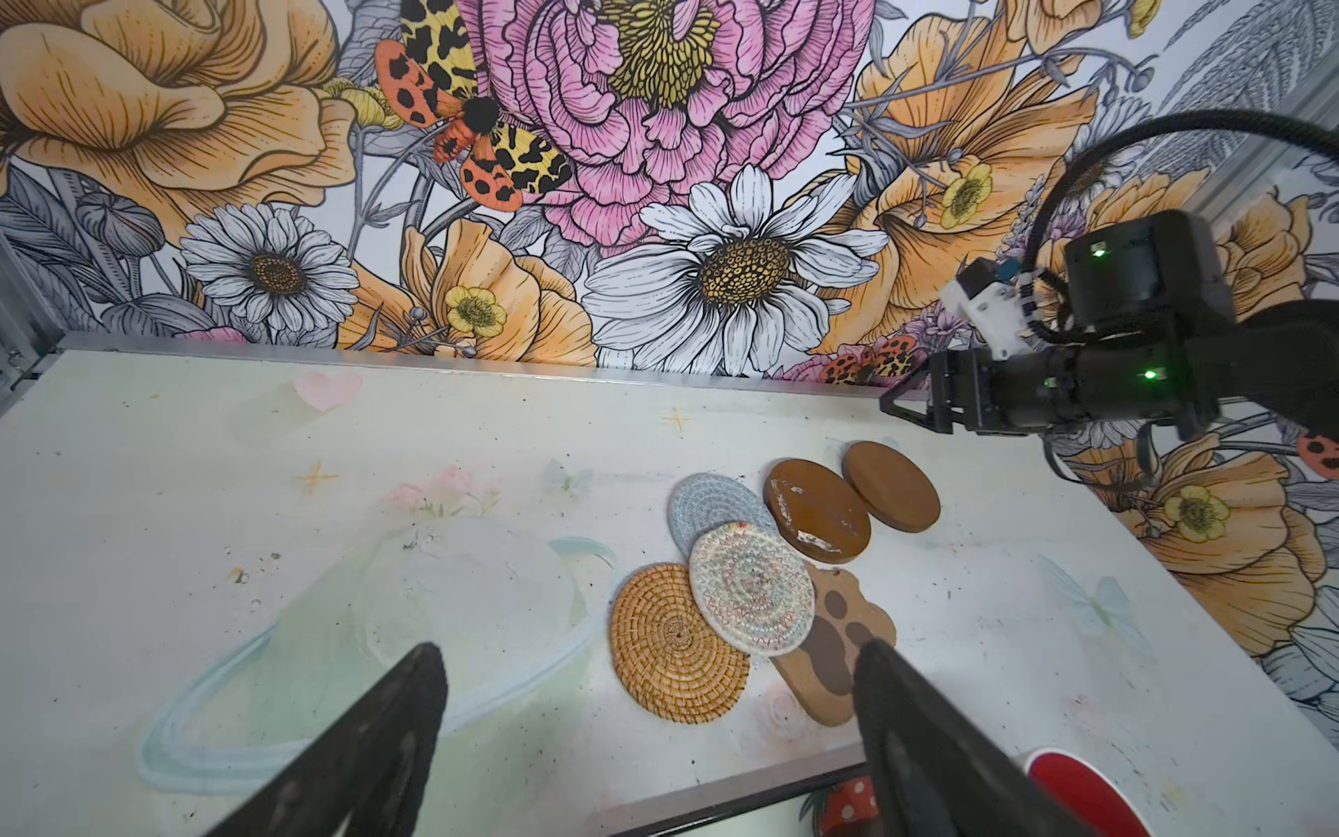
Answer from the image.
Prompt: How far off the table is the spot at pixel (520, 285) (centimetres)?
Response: roughly 7.7 cm

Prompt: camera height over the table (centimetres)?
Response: roughly 34.1 cm

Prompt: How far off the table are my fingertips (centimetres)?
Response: roughly 24.3 cm

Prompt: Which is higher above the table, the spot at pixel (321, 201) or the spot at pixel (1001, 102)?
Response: the spot at pixel (1001, 102)

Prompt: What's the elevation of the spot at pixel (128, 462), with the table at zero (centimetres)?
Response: roughly 0.0 cm

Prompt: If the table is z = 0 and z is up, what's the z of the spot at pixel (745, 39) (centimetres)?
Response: roughly 31.1 cm

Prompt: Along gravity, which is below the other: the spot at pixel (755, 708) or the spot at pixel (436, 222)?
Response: the spot at pixel (755, 708)

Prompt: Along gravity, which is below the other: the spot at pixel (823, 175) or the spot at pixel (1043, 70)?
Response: the spot at pixel (823, 175)

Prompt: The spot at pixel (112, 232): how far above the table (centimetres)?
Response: roughly 7.7 cm

